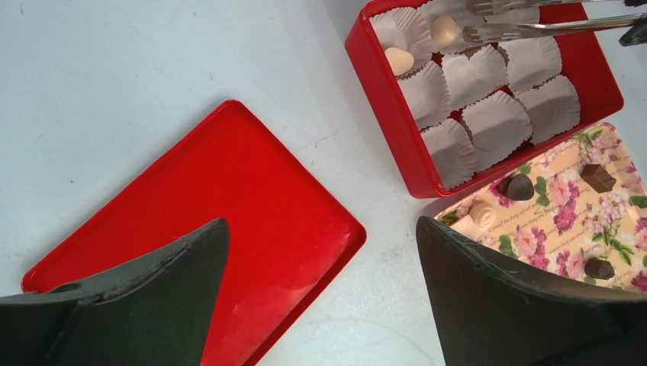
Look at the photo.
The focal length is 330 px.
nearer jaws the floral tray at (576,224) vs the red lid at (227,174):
red lid
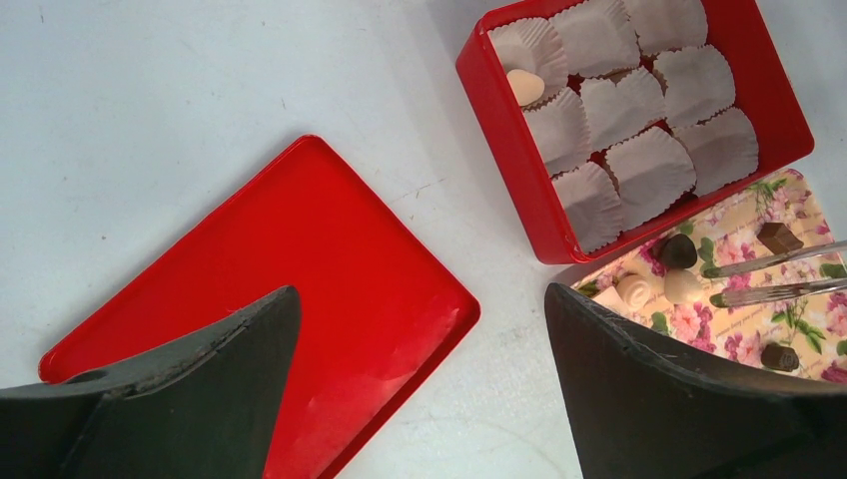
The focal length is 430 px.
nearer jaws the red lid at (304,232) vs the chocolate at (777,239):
red lid
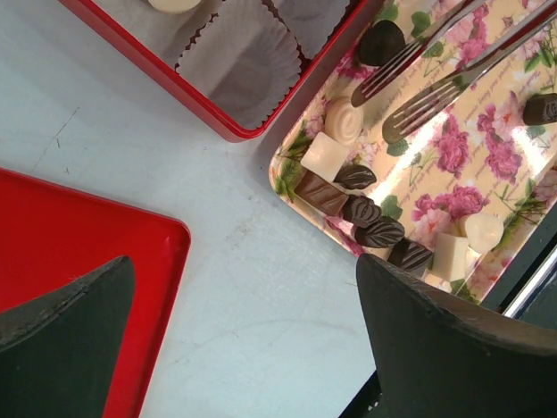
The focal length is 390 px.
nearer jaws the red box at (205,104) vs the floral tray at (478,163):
red box
